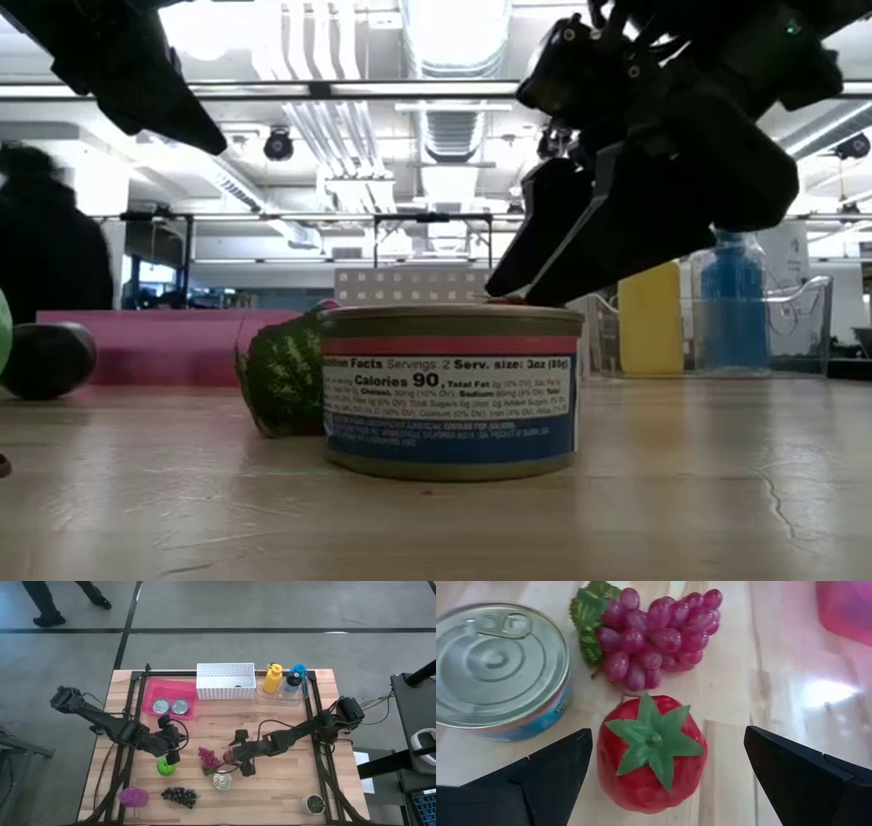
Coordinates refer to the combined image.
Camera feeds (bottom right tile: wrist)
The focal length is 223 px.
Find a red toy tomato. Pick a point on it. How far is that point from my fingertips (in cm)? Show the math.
Where the fingertips would meet: at (674, 739), depth ~ 10.9 cm
Red toy tomato: at (651, 750), depth ~ 10.5 cm
Ahead = object depth - fingertip depth = 10.5 - 10.9 = -0.4 cm
Right of the fingertips ~ -1.1 cm
Down from the fingertips ~ 0.5 cm
Straight-line distance = sqrt(ahead**2 + right**2 + down**2) = sqrt((-0.4)**2 + (-1.1)**2 + 0.5**2) = 1.3 cm
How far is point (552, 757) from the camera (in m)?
0.073
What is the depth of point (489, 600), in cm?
19.3
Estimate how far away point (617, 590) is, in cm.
17.7
